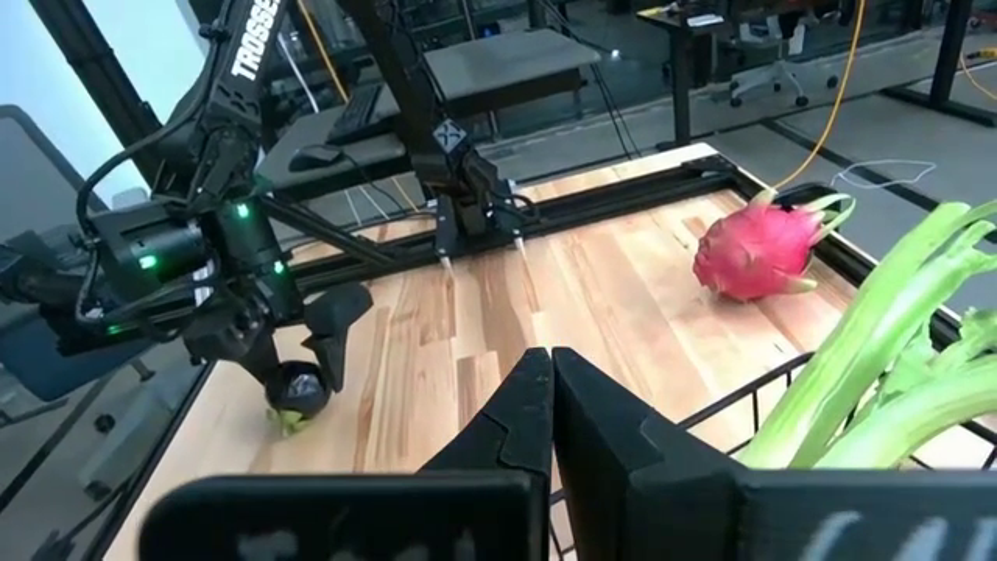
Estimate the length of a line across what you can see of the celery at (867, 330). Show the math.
True span ≈ 3.4 cm
Opposite edges: (846, 310), (897, 358)
Span in the image = √((897 - 846)² + (358 - 310)²) = 70 px
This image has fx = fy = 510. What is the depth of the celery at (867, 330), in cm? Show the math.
Distance from the camera = focal length × true span / span in the image = 510 × 3.4 / 70 = 24.8 cm
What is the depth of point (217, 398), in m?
0.57
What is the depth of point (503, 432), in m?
0.07
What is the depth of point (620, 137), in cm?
327.5
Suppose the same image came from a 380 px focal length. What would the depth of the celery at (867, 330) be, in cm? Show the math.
Distance from the camera = focal length × true span / span in the image = 380 × 3.4 / 70 = 18.5 cm
